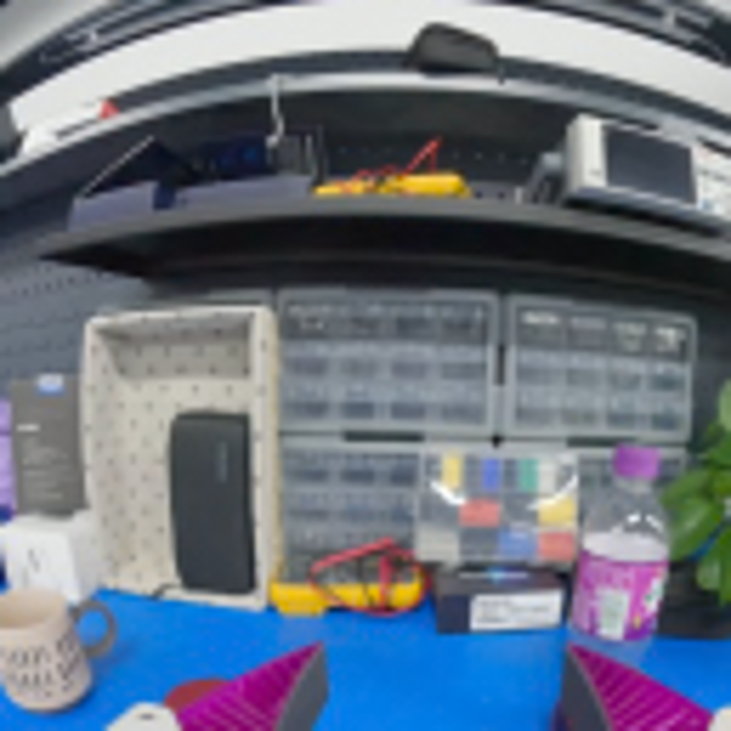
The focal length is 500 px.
distance camera to the dark shelf at 427,235 = 571 millimetres.
distance camera to the microwave at 643,167 = 414 millimetres.
point 405,76 or point 87,722 in front = Point 87,722.
3D distance between the dark shelf at 427,235 and the microwave at 643,167 = 257 millimetres.
point 263,473 observed depth = 532 millimetres.
measured distance point 263,473 to point 87,722 = 328 millimetres.
point 320,495 vs point 269,586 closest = Point 269,586.
distance point 320,495 to point 405,76 = 563 millimetres.
